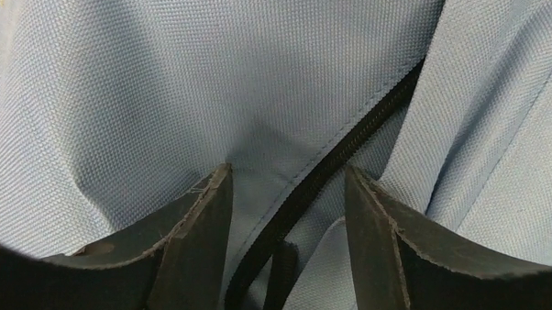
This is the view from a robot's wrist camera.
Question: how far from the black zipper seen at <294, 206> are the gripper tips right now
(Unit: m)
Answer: Roughly 0.012 metres.

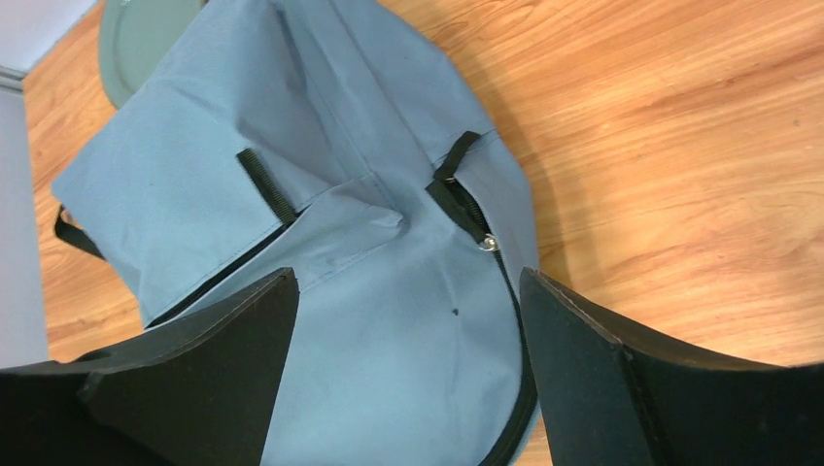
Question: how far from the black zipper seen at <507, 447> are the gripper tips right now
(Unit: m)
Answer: Roughly 0.155 metres.

